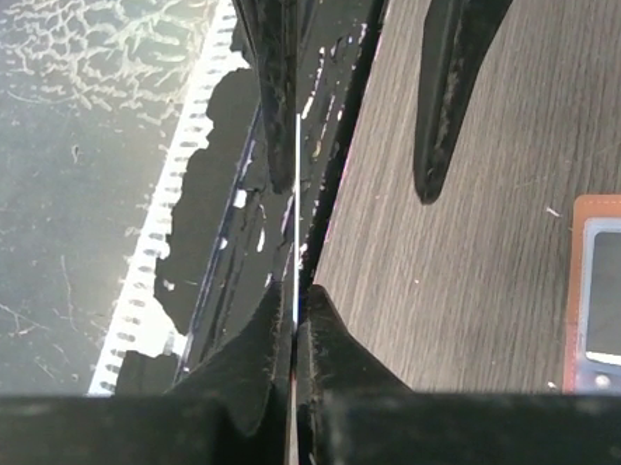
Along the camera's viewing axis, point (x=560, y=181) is twenty-eight centimetres out.
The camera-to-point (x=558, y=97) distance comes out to thirty centimetres.
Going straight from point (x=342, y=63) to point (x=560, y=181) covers fifteen centimetres.
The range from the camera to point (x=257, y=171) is thirty-seven centimetres.
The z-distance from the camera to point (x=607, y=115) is twenty-eight centimetres.
